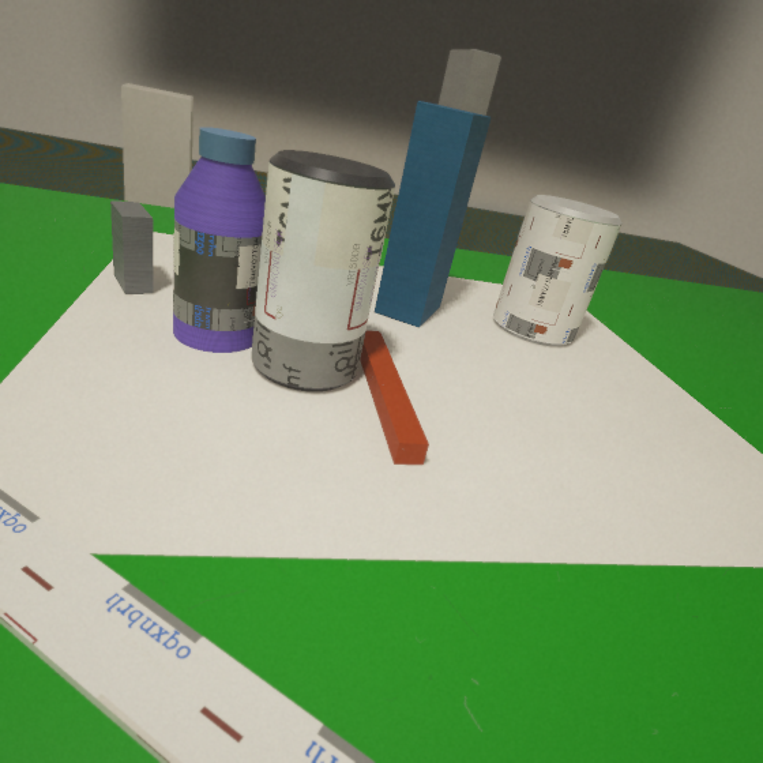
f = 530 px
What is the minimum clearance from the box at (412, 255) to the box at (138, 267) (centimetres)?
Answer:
17
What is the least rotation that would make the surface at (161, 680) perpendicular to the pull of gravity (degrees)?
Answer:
0
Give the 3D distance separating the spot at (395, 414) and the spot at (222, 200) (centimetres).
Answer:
15
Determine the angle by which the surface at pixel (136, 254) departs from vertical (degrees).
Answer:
0
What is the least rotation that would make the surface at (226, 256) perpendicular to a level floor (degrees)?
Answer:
0
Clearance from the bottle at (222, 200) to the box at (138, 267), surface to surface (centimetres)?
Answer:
5
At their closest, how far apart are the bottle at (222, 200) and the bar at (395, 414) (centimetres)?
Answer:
7
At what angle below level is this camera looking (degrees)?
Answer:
28
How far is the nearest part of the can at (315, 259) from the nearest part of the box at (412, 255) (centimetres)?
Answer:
9
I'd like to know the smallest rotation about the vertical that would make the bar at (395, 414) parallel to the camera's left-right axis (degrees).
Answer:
79
